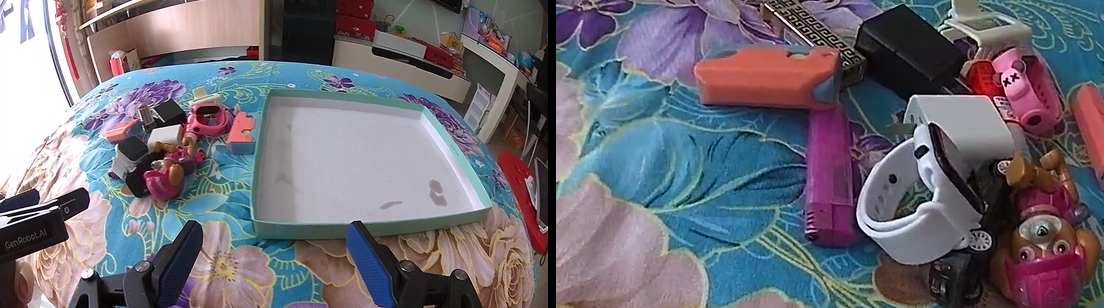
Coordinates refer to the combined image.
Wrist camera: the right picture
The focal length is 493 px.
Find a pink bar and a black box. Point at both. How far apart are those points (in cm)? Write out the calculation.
Pink bar: pixel (828, 177), depth ≈ 20.8 cm
Black box: pixel (903, 53), depth ≈ 24.6 cm
Gap in the image plane ≈ 8.0 cm
Depth gap = 24.6 - 20.8 = 3.8 cm
Straight-line distance = √(gap in the image plane² + depth gap²) = √(8.0² + 3.8²) = 8.9 cm
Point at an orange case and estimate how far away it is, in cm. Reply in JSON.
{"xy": [763, 81], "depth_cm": 22.9}
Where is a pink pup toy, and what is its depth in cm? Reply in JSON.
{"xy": [1043, 258], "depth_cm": 15.9}
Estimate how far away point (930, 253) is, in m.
0.17
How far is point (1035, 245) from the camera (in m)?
0.17
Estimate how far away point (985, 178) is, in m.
0.19
